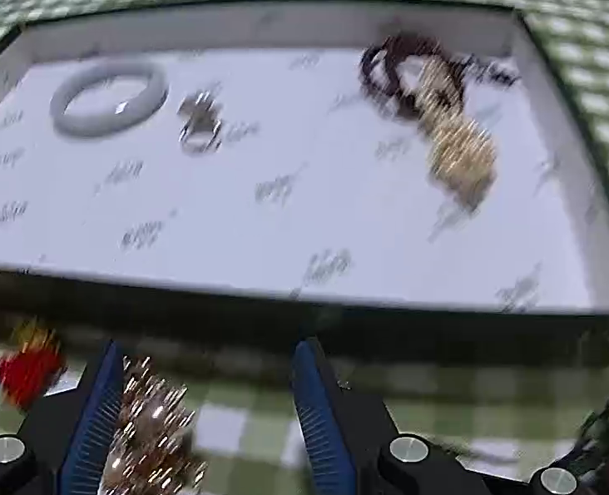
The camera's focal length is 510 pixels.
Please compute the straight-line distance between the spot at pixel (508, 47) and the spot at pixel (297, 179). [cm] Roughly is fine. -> 17cm
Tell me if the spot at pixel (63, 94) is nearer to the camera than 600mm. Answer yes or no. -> yes
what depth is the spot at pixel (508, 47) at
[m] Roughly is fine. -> 0.28m
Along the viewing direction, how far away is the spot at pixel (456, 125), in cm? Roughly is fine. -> 21cm
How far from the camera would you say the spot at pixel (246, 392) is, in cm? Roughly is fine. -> 16cm
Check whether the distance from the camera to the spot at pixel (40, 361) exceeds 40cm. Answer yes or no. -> no
